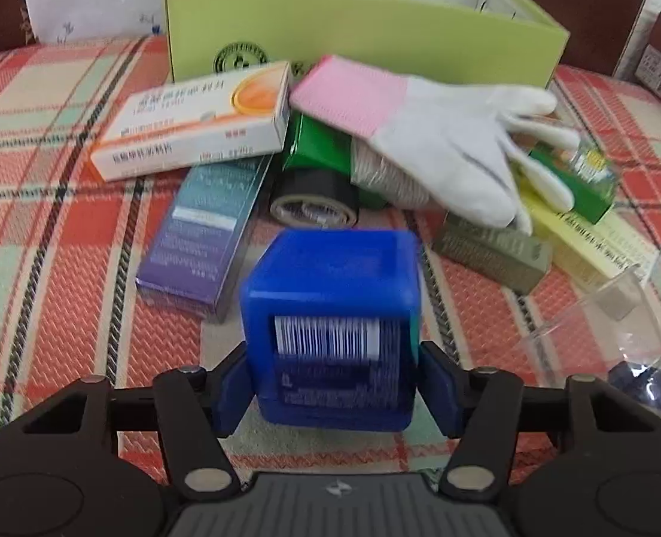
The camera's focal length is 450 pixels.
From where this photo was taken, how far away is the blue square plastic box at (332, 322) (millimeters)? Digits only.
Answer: 118
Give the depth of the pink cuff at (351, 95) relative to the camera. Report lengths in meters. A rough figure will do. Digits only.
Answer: 0.22
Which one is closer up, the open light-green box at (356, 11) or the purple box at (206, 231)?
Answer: purple box
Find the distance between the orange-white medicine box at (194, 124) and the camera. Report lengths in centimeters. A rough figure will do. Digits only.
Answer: 21
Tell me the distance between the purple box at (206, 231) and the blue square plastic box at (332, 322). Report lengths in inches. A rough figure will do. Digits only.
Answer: 4
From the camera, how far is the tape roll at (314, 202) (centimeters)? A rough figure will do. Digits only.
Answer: 22
